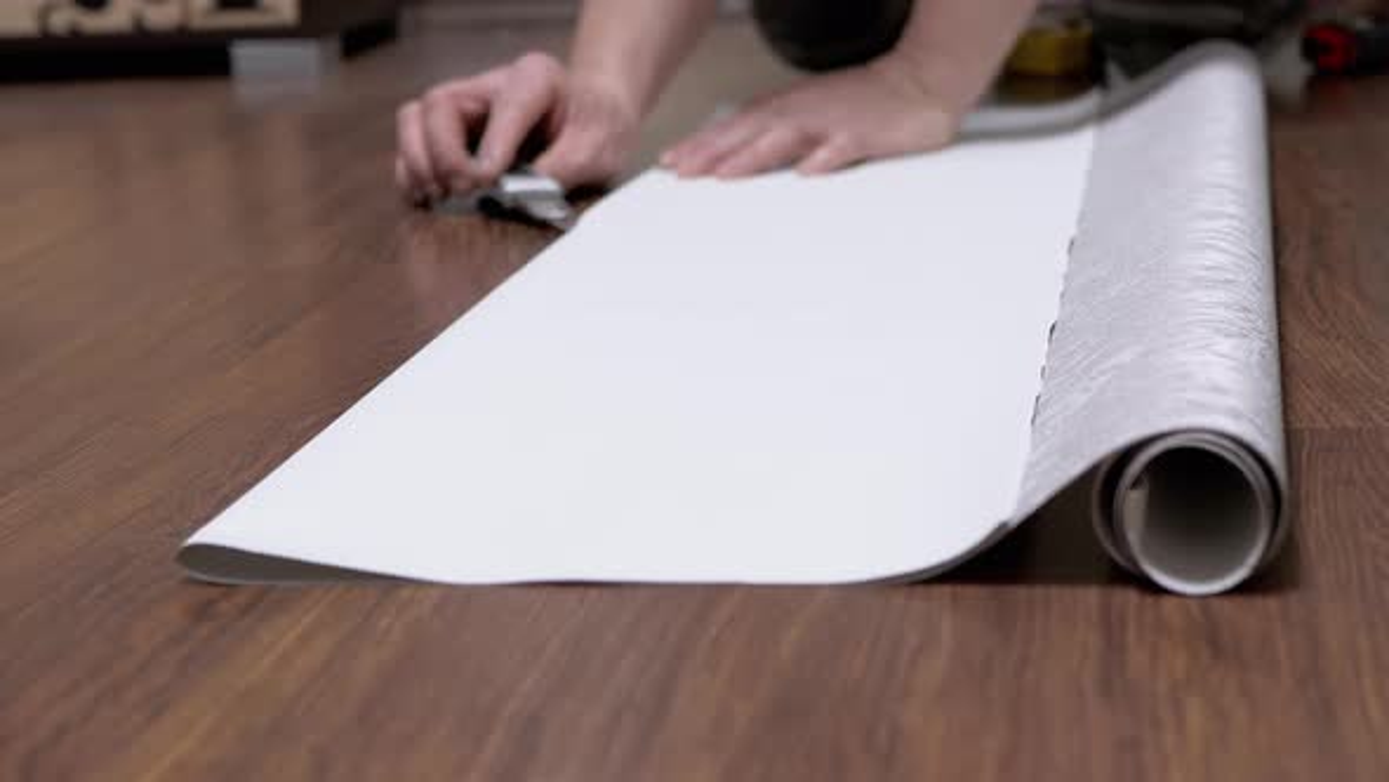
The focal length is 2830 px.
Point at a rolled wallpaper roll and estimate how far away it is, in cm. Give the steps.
Pixel: (839, 375)
Opposite edges: (180, 554), (1272, 281)
Apparent size = √((1272 − 180)² + (554 − 281)²) = 1126 px
Real size ≈ 66.0 cm
Distance = focal length × real size ÷ apparent size = 2830 × 66.0 ÷ 1126 = 165.9 cm
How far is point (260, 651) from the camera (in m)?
1.45
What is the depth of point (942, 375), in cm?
169.2
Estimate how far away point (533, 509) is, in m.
1.54
